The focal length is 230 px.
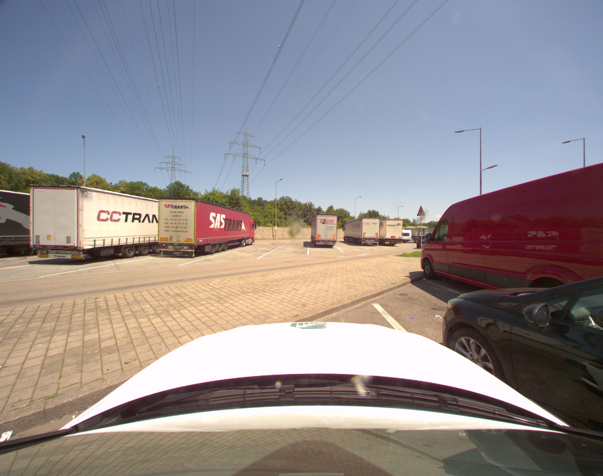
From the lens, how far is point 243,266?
11.6 meters

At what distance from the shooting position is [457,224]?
637 centimetres

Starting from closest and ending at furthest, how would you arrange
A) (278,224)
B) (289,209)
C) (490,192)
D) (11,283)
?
(490,192) < (11,283) < (278,224) < (289,209)

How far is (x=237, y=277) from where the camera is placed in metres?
7.38

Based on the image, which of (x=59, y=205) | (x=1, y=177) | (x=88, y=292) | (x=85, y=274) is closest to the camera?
(x=88, y=292)

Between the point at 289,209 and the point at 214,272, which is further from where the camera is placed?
the point at 289,209

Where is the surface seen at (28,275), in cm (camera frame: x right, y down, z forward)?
(-1129, 157, 918)

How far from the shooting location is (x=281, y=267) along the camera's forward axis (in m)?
10.7

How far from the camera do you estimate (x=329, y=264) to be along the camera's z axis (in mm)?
10841

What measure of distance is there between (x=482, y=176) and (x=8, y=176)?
12244 centimetres

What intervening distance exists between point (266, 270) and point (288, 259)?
542 cm

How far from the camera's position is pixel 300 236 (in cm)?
5400

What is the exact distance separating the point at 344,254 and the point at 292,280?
12.2m

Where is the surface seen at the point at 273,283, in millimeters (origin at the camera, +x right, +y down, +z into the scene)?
(-957, 1375, 6733)

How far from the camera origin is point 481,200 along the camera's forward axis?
5452 mm

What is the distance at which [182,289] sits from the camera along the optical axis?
5.93 meters

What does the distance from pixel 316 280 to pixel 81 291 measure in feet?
21.9

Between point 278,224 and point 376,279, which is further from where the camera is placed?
point 278,224

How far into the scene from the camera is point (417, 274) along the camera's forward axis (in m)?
8.38

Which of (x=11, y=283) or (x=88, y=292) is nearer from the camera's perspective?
(x=88, y=292)

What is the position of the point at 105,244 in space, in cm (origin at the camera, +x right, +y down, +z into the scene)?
(-1138, 46, 1280)

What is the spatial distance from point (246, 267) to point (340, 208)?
212ft

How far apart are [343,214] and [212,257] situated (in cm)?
5872
